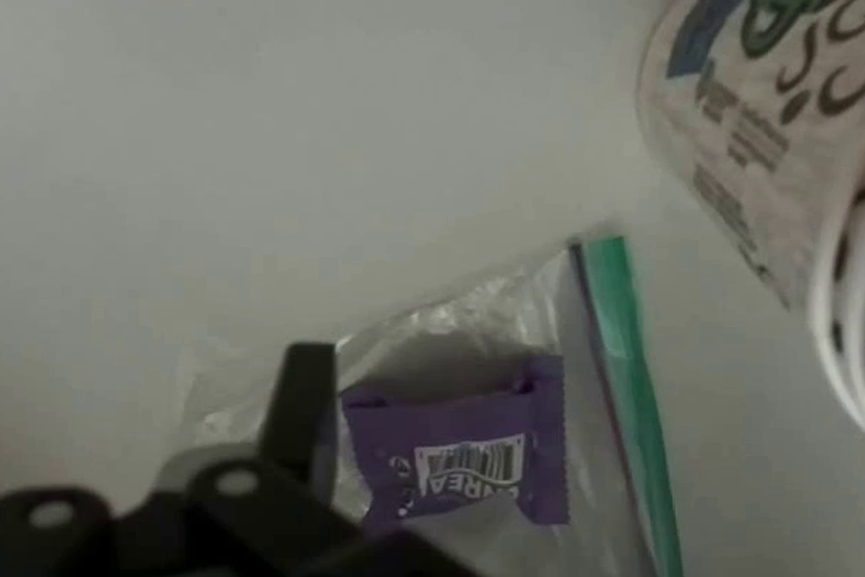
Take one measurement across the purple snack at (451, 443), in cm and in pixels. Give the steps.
True size ≈ 5.9 cm
Endpoints: (354, 447), (564, 439)
Size in the image = sqrt((564 - 354)^2 + (447 - 439)^2) = 210 px
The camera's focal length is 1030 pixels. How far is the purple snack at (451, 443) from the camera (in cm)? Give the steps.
Distance = focal length * true size / size in the image = 1030 * 5.9 / 210 = 28.9 cm
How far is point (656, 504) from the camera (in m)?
0.312
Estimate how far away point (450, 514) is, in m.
0.296
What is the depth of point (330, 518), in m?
0.107
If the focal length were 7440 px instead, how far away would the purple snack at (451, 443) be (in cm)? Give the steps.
Distance = focal length * true size / size in the image = 7440 * 5.9 / 210 = 209.0 cm
